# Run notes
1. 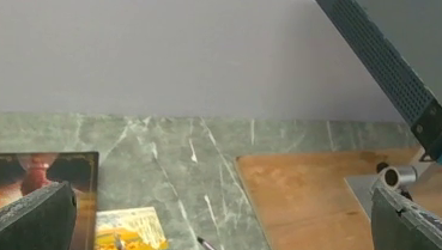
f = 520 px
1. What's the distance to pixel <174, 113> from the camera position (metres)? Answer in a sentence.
It's roughly 0.828 m from the lens.
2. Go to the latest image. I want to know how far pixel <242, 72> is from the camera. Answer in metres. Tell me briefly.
Somewhere near 0.803 m.
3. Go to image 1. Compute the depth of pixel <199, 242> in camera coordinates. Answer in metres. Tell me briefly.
About 0.663 m.
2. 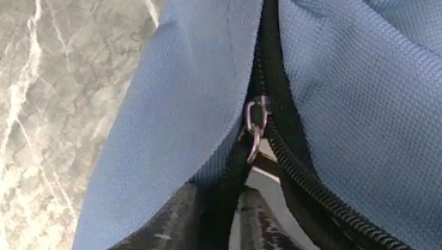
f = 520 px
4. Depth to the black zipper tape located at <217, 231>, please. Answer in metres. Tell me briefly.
Around 0.137 m.
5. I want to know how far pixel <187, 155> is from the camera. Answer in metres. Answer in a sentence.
That's 0.161 m.
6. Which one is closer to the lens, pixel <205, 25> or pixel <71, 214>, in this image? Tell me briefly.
Going with pixel <205, 25>.
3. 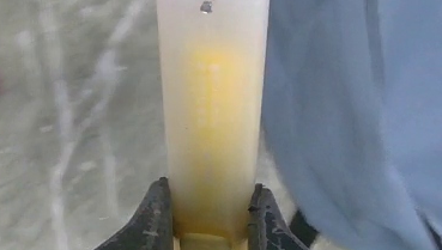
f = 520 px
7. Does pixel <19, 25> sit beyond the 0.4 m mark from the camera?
no
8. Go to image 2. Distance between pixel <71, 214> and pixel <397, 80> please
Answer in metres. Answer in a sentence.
It comes to 0.186 m.
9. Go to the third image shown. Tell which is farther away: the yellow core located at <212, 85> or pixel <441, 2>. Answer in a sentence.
Pixel <441, 2> is more distant.
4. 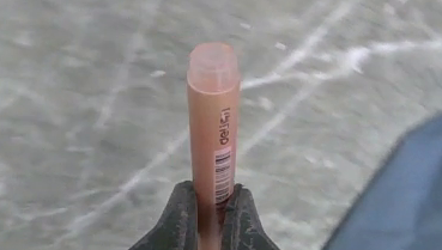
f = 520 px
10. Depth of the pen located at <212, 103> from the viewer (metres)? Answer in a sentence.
The camera is 0.103 m from the pen located at <212, 103>.
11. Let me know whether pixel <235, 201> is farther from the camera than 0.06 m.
yes
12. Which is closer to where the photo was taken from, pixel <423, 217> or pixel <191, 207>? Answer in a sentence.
That's pixel <191, 207>.
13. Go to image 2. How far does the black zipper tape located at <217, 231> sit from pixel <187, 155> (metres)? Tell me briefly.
Straight line: 0.032 m.
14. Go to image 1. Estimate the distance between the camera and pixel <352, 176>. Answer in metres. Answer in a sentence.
Pixel <352, 176> sits about 0.820 m away.
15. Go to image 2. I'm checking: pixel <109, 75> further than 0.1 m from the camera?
yes
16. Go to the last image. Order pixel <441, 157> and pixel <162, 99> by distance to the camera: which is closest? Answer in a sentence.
It's pixel <162, 99>.
